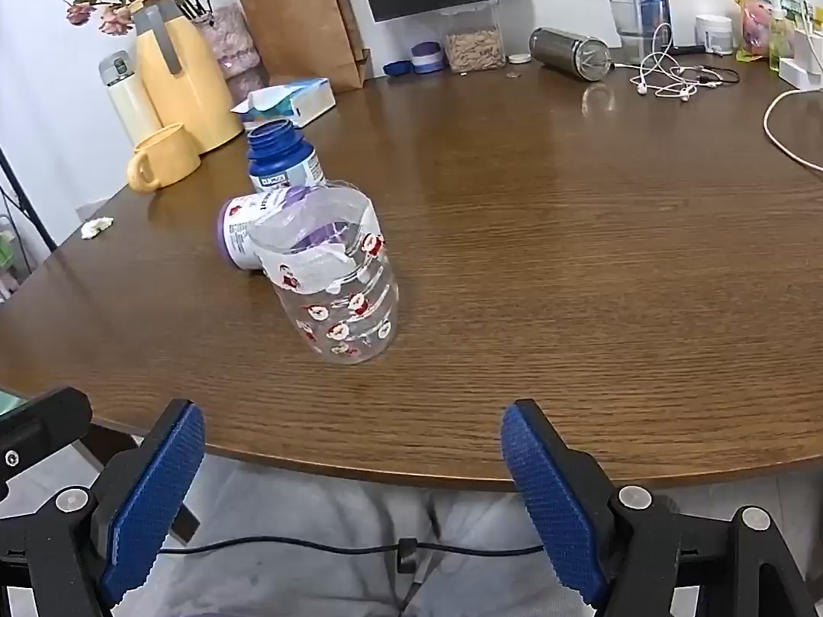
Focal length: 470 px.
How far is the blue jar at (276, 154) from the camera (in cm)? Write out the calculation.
Physical size ≈ 5.7 cm
Edge pixels: (250, 158), (314, 149)
Size in the image = √((314 − 250)² + (158 − 149)²) = 65 px
Depth = focal length × physical size ÷ size in the image = 470 × 5.7 ÷ 65 = 41.2 cm
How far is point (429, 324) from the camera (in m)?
0.287
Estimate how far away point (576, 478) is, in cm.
7.6
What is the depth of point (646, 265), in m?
0.264
